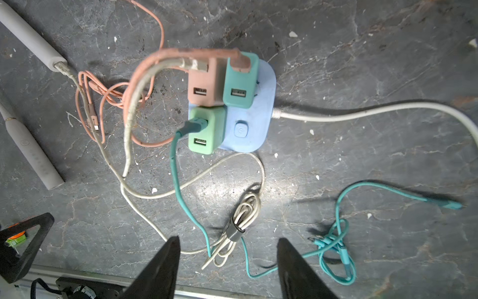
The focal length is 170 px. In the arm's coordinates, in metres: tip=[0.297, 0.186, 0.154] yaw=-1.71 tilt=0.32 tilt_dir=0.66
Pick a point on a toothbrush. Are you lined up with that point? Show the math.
Toothbrush: pixel (31, 39)
Where the gripper would land: (255, 162)
Error right in the image ≈ -0.322 m
Error up in the image ≈ 0.156 m
Image right, in the arm's axes = (cos(yaw), sin(yaw)) = (cos(-1.71), sin(-1.71)) = (-0.139, -0.990)
Image up, in the arm's axes = (-sin(yaw), cos(yaw)) = (0.990, -0.139)
Move = error right × image right + error up × image up = -0.322 × (-0.139, -0.990) + 0.156 × (0.990, -0.139) = (0.199, 0.297) m
Target = tip + move = (0.297, 0.186) + (0.199, 0.297) = (0.496, 0.483) m
Distance to move = √(0.199² + 0.297²) = 0.358 m
Lined up (within 0.02 m)? 0.358 ≥ 0.02, so no
